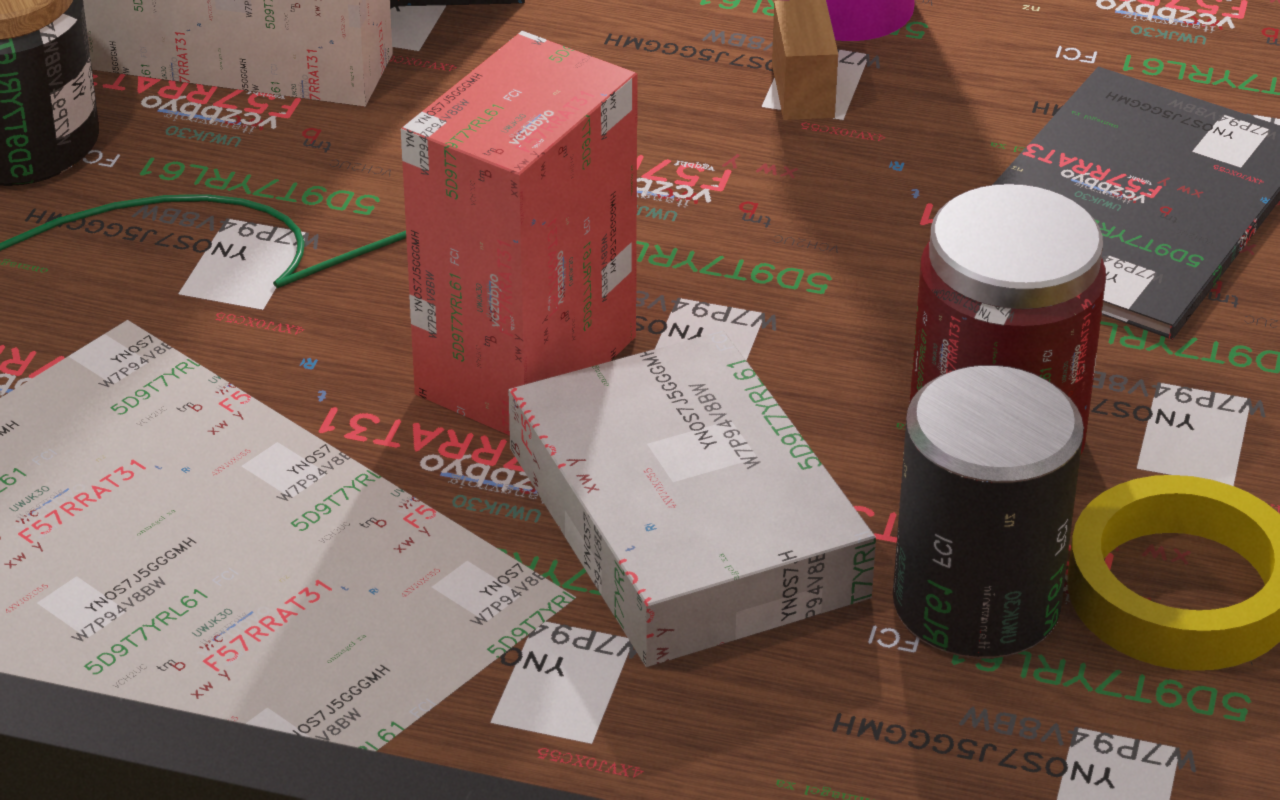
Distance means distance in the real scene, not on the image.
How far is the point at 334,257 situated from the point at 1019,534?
427mm

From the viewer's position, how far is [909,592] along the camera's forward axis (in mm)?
1353

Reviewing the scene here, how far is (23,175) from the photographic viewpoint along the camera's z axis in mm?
1611

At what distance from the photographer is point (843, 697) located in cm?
133.9

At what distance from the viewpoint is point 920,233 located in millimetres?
1594

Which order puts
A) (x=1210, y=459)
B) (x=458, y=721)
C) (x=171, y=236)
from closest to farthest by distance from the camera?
1. (x=458, y=721)
2. (x=1210, y=459)
3. (x=171, y=236)

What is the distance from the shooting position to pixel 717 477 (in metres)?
1.391

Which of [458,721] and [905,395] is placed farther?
[905,395]

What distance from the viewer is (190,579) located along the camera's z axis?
139.3 centimetres

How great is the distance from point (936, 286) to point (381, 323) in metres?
0.296

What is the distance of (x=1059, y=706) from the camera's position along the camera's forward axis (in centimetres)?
133.6

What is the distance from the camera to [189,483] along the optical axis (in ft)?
4.734

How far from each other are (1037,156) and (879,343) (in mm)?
171

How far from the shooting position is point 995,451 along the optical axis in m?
1.295

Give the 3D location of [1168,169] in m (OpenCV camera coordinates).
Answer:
(0.274, -0.119, 1.622)

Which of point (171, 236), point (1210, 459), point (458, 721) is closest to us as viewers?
point (458, 721)

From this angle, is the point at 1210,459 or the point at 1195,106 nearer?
the point at 1210,459

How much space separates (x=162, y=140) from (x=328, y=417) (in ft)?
0.817

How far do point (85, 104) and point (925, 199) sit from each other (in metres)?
0.436

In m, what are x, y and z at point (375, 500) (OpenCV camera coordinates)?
(-0.121, 0.046, 1.434)

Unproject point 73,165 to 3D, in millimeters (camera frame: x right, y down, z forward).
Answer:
(-296, -122, 1635)

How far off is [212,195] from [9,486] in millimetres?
233
